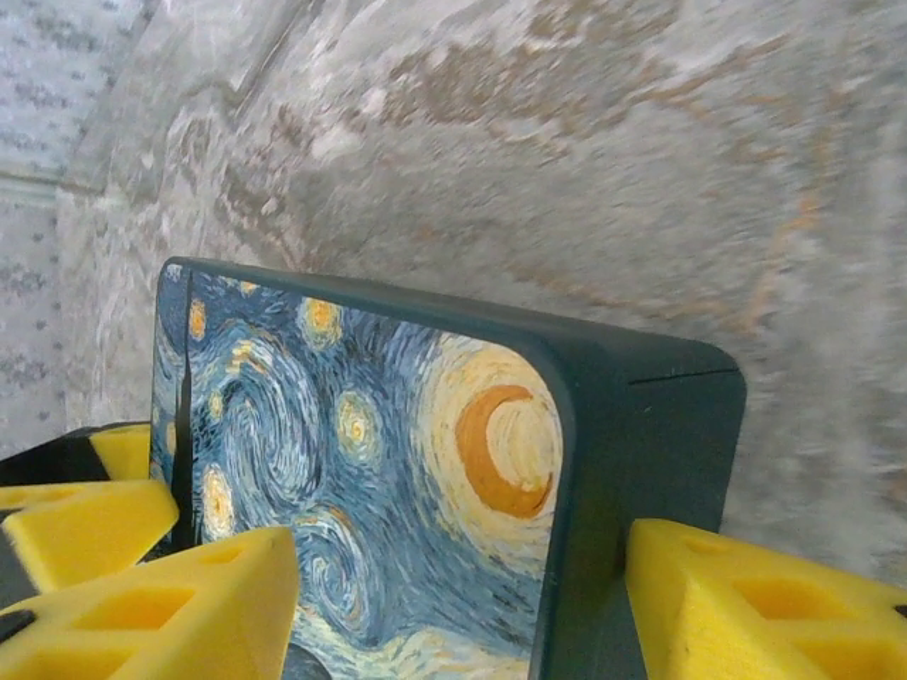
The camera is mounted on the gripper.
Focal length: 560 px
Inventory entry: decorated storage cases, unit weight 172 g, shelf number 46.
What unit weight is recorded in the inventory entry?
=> 172 g
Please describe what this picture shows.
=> A dark box-shaped object decorated with a swirling night-sky painting is positioned between yellow gripper fingers, against a mottled grey surface.
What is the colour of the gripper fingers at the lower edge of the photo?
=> Yellow
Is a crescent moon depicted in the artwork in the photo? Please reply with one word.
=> Yes
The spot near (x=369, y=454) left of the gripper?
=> yes
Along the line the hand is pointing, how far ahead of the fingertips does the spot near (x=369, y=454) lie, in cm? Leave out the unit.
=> 2.7
